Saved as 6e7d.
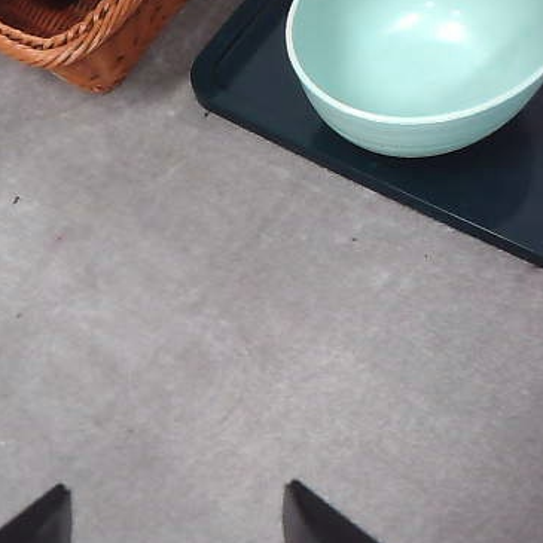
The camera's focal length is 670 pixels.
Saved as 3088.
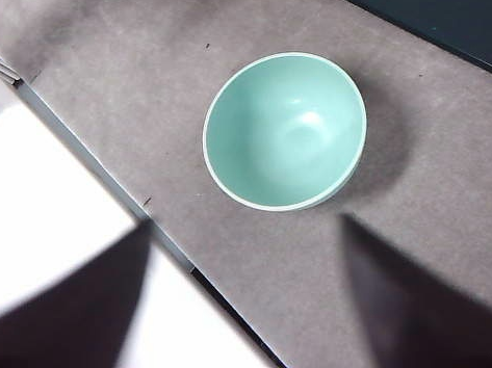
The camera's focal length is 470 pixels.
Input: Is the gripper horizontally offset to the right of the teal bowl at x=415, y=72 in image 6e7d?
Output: No.
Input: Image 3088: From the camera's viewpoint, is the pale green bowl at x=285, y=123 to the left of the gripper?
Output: No.
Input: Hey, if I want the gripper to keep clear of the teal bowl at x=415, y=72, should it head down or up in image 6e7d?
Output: down
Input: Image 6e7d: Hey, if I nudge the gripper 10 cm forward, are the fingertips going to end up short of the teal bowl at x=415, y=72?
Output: Yes.
